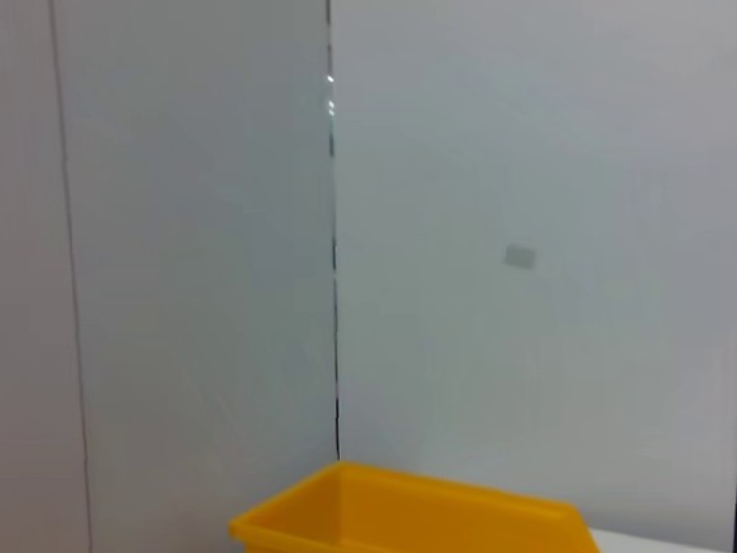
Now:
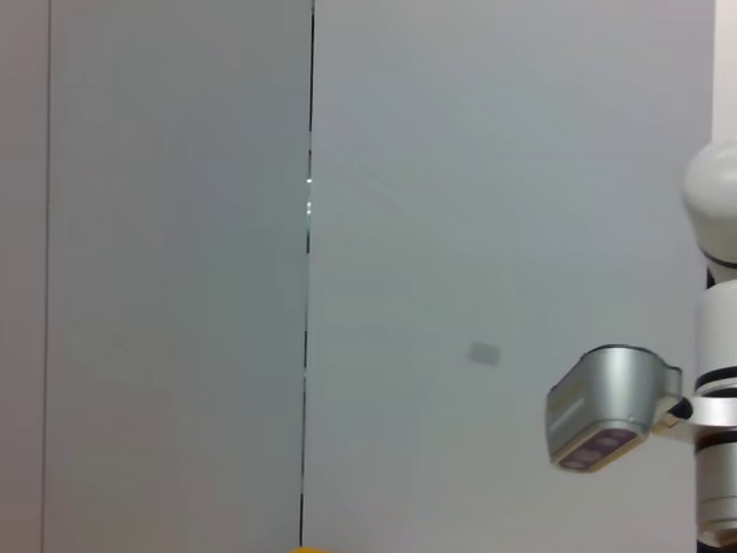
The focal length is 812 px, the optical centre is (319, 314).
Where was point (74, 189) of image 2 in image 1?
[86, 105]
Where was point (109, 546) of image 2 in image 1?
[150, 467]
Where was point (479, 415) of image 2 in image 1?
[515, 319]
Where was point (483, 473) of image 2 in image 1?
[520, 376]
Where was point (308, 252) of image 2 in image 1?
[332, 156]
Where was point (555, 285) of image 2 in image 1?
[594, 181]
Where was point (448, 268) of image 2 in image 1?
[480, 168]
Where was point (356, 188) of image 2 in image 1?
[380, 86]
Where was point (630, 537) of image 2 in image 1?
[671, 435]
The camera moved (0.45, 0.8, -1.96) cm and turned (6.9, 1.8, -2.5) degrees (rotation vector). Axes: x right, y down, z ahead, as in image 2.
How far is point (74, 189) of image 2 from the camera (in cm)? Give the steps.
Match in image 1: (86, 105)
Lens distortion: small
Corrected for the turn = (86, 105) rotated by (-6.9, -1.8, 2.5) degrees = (71, 195)
Disparity in y = 195 - 189 = 6 px, too small to triangulate
Estimated depth: about 56.4 cm
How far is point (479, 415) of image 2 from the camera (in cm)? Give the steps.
Match in image 1: (515, 319)
Lens distortion: small
Corrected for the turn = (515, 319) rotated by (-6.9, -1.8, 2.5) degrees = (487, 425)
Disparity in y = 425 - 415 = 10 px
Pixels from centre = 425 - 314 = 111 px
Depth = (focal length * move down - pixels from centre * move ahead) / disparity = (812 * 0.8 - 111 * (-1.96)) / 10 = (649.6 - (-217.56)) / 10 = 867.16 / 10 = 86.7 cm
